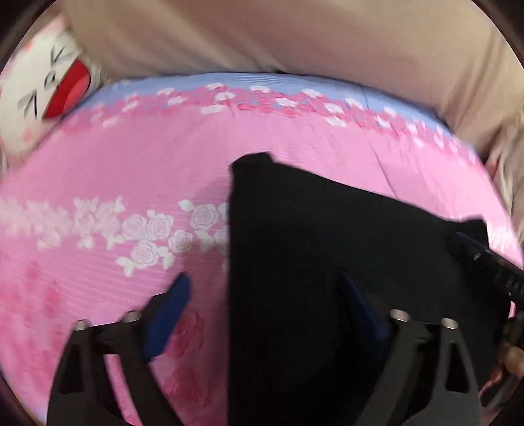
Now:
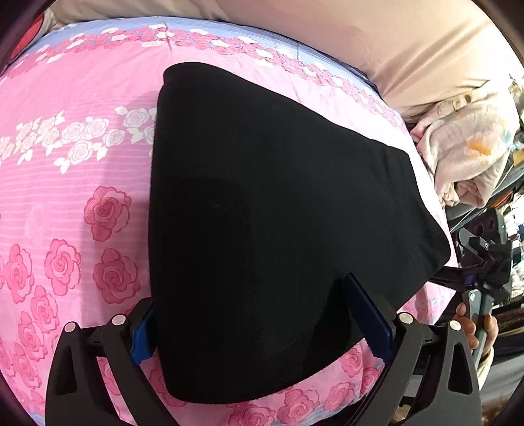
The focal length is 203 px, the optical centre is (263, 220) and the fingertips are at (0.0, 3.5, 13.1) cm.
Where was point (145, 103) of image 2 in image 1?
[213, 195]
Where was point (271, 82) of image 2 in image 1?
[348, 148]
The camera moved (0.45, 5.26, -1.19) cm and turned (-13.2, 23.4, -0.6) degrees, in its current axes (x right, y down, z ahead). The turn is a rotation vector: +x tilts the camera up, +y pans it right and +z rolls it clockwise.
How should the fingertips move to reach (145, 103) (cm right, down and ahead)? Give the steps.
Match in image 1: (213, 195)
Lens distortion: too large to triangulate
Depth: about 14.3 cm
Right of the camera: about -11.1 cm
Down from the camera: about -11.1 cm
Offset = (right, down, depth) - fingertips = (-11.1, -11.1, 14.3) - (0.0, 3.5, 13.1) = (-11.1, -14.6, 1.2) cm
Between the fingers? no
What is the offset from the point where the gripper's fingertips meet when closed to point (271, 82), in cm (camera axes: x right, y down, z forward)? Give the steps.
Match in image 1: (348, 148)
Lens distortion: too large to triangulate
Depth: about 23.8 cm
Right of the camera: about 1.1 cm
Down from the camera: about -19.6 cm
Offset = (right, down, depth) - fingertips = (1.1, -19.6, 23.8) - (0.0, 3.5, 13.1) = (1.1, -23.1, 10.7) cm
Between the fingers? no
